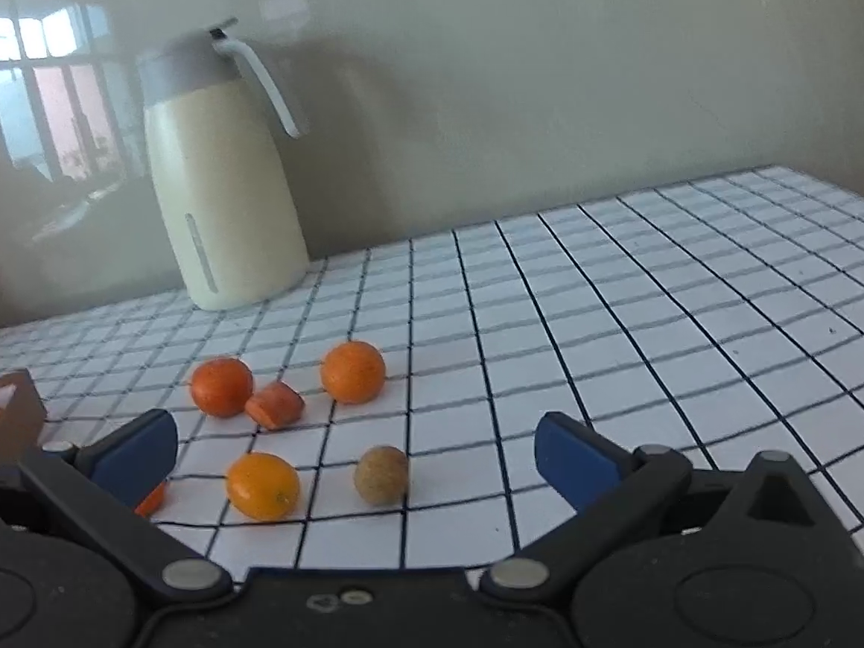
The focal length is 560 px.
<question>How far is the small brownish-yellow fruit at (380, 473) from me, looking through this camera (cm)? Leave out the unit.</question>
<answer>23.5</answer>
<question>Judging by the image, how wide do you think the small brownish-yellow fruit at (380, 473) is (cm)? Leave out the unit.</question>
<answer>2.5</answer>
<question>I'm trying to figure out if the cream thermos jug or the bigger orange at (261, 483) is closer to the camera. Which?</question>
<answer>bigger orange</answer>
<question>Between the bigger orange at (261, 483) and the small brownish-yellow fruit at (380, 473), what's the distance (cm)? Leave out the unit.</question>
<answer>5.6</answer>
